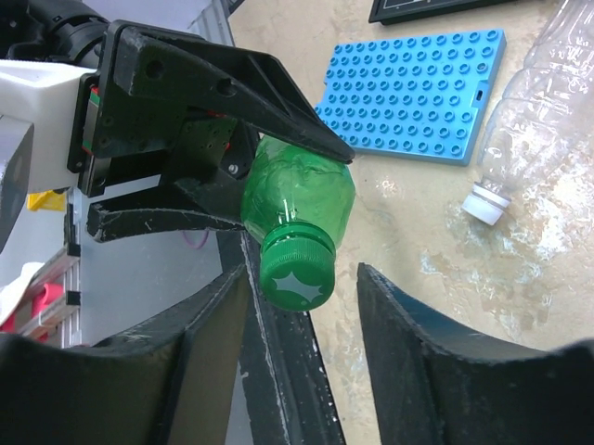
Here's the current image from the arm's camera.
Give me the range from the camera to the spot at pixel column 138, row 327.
Approximately 8.5 centimeters.

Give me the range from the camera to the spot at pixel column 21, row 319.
Approximately 81.6 centimeters.

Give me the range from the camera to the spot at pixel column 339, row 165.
Approximately 19.1 centimeters.

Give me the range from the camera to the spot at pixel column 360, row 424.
Approximately 34.4 centimeters.

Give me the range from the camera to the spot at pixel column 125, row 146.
Approximately 17.4 centimeters.

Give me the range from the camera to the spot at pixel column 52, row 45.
Approximately 18.7 centimeters.

